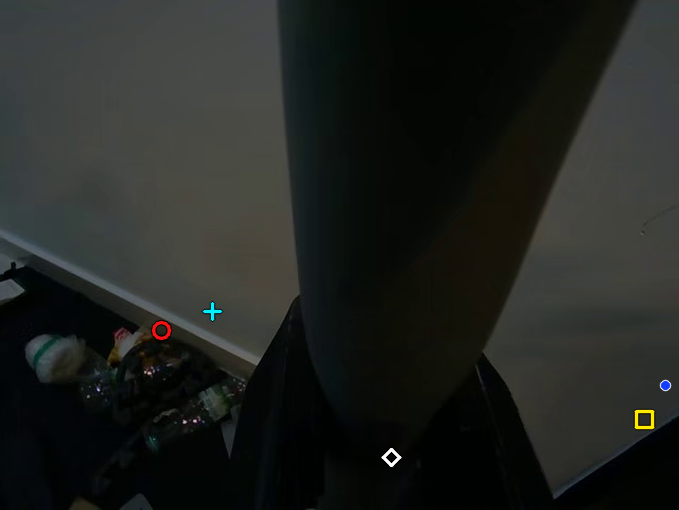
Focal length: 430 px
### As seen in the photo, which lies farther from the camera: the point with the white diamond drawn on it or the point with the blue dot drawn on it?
the point with the blue dot drawn on it

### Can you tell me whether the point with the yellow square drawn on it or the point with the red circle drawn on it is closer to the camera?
the point with the yellow square drawn on it

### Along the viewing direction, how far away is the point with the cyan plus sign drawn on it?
approx. 62.3 centimetres

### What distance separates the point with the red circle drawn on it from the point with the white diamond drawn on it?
approx. 73.5 centimetres

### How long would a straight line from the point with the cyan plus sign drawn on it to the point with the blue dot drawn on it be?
approx. 53.3 centimetres

